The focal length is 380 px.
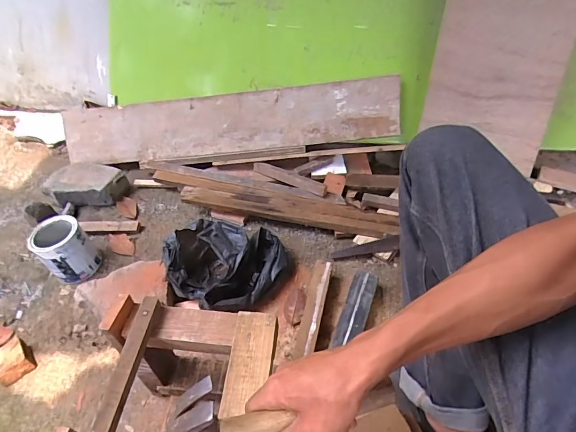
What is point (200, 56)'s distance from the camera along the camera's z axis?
121.7 centimetres

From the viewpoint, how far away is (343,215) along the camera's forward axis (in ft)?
3.134

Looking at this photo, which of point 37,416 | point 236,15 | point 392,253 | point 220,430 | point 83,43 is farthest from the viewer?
point 83,43

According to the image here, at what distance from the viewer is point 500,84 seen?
98.9 cm

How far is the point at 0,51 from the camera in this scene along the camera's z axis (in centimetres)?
129.5

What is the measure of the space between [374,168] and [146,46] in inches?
33.29

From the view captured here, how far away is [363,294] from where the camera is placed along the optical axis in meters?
0.806

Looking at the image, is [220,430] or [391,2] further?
[391,2]

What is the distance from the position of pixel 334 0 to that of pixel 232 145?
1.607ft

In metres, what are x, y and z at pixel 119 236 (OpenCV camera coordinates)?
(-0.438, 0.055, 0.981)

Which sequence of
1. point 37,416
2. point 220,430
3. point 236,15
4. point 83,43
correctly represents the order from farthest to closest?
point 83,43
point 236,15
point 37,416
point 220,430

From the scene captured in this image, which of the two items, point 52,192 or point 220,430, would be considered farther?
point 52,192

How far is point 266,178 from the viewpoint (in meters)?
1.078

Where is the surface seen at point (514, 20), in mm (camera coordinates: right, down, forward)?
(570, -491, 946)

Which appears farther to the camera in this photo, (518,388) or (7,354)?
(7,354)

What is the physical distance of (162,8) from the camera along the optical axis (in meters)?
1.120

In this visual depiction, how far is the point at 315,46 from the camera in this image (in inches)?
42.90

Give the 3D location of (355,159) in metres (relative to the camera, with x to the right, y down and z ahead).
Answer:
(0.198, -0.164, 1.097)

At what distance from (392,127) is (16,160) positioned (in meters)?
1.192

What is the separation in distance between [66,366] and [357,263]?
657 millimetres

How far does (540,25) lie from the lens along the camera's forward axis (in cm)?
95.6

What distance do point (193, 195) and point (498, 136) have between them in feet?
2.765

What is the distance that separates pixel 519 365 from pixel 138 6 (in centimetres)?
129.1
